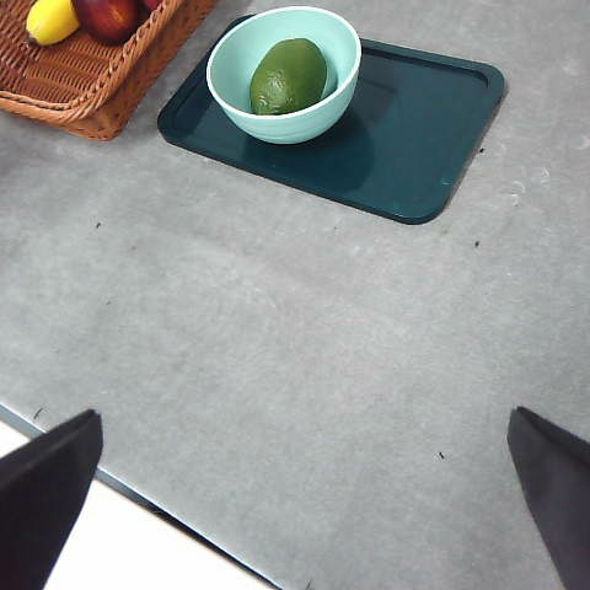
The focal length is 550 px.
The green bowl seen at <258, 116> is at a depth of 403 millimetres.
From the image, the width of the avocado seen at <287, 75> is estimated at 59 millimetres.
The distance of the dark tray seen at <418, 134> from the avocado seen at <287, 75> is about 114 millimetres.
